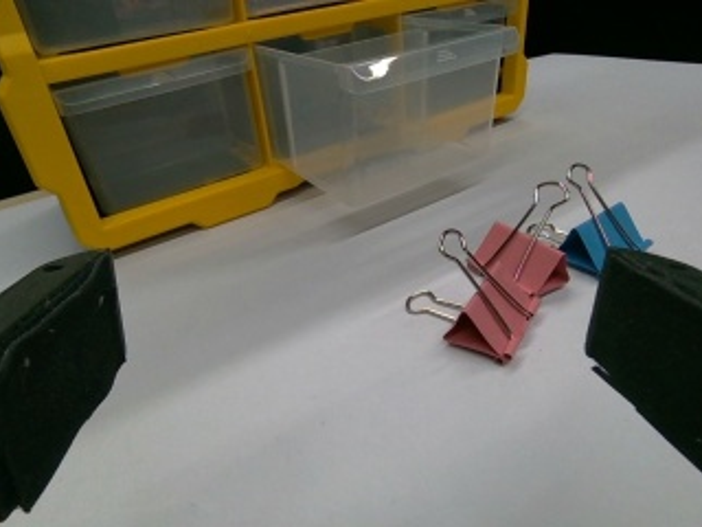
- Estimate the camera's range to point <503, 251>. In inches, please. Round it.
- approx. 9 in
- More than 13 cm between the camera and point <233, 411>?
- yes
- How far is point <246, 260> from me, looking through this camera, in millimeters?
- approx. 277 mm
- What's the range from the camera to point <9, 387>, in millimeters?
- approx. 58 mm
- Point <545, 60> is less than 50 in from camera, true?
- yes
